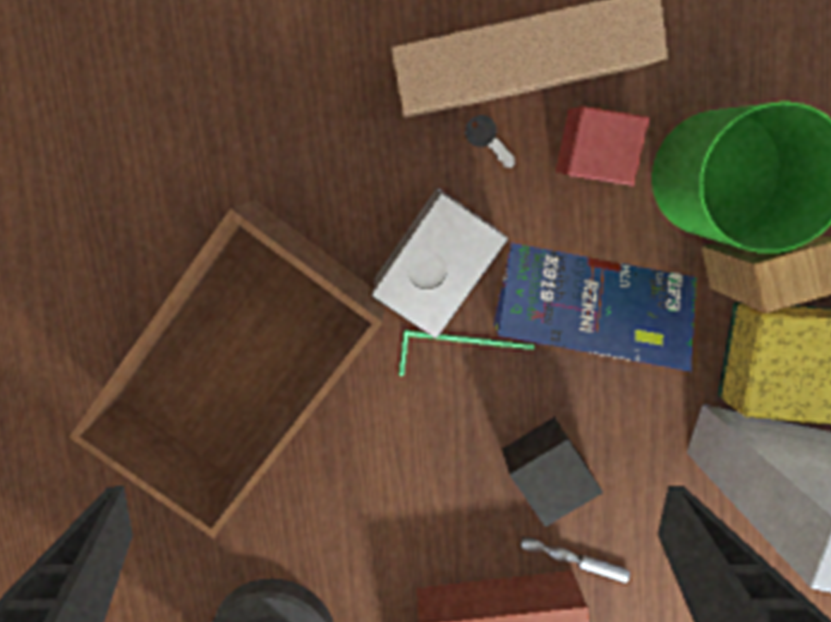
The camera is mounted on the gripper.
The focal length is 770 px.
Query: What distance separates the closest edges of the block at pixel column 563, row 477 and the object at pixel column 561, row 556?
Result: 3 cm
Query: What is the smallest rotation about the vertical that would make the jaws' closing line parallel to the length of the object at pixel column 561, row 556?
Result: 18°
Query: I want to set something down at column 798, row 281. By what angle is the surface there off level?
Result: 0°
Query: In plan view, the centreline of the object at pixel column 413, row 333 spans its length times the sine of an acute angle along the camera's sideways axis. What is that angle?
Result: 79°
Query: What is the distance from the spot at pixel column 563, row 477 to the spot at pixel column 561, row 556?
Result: 8 cm
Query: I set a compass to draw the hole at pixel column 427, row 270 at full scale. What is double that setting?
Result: 2 cm
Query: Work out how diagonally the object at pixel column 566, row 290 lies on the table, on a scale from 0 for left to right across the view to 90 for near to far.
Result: 11°
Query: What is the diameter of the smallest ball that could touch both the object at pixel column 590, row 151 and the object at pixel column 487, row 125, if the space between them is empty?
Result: 3 cm
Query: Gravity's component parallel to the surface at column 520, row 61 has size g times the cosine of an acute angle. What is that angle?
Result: 90°
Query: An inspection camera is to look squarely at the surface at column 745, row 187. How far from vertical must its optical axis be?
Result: 0°
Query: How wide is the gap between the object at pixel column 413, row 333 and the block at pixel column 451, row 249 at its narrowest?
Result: 1 cm
